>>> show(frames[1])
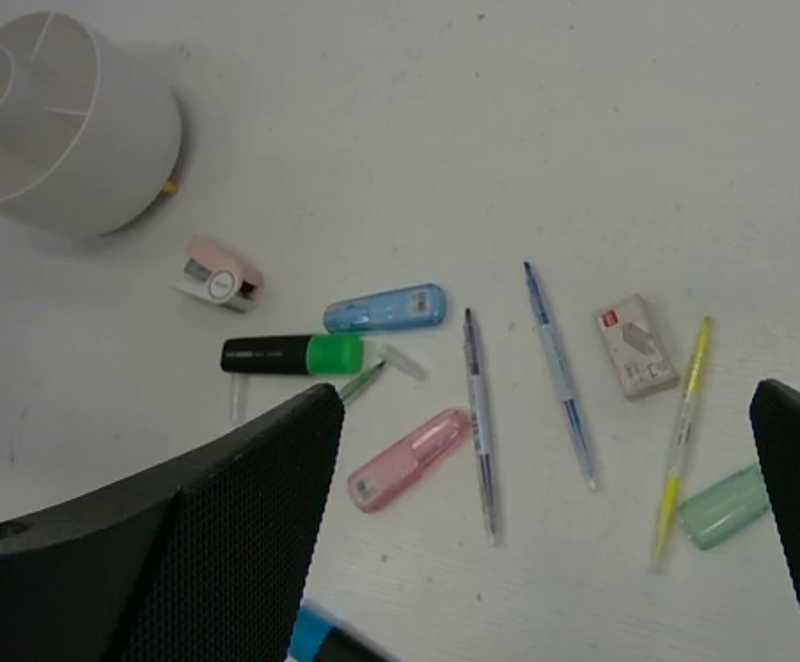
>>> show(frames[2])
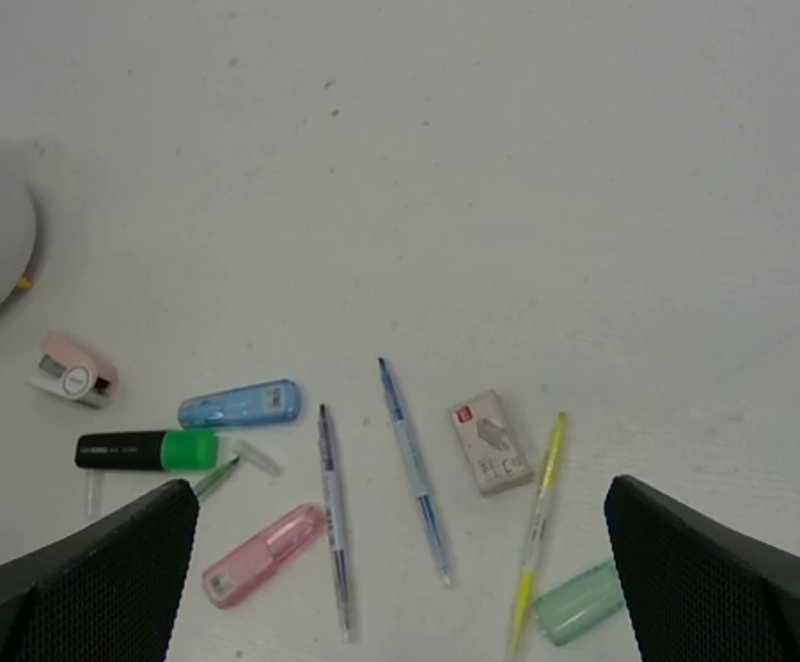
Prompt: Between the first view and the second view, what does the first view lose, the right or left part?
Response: Right.

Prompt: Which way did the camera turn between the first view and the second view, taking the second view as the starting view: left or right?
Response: Left.

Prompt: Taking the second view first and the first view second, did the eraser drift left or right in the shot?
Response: Right.

